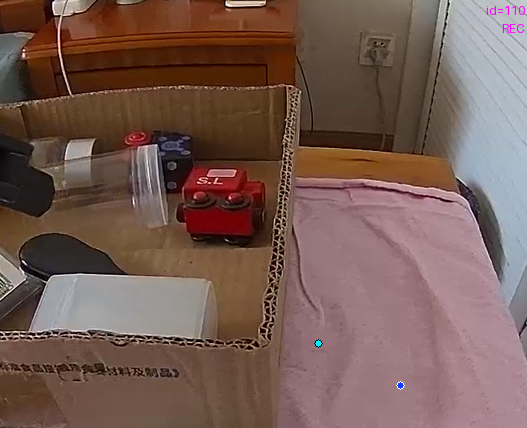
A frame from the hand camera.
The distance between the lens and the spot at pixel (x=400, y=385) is 28.1 cm.
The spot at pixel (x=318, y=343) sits 30.6 cm from the camera.
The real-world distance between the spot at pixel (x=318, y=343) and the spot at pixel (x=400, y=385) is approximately 5.2 cm.
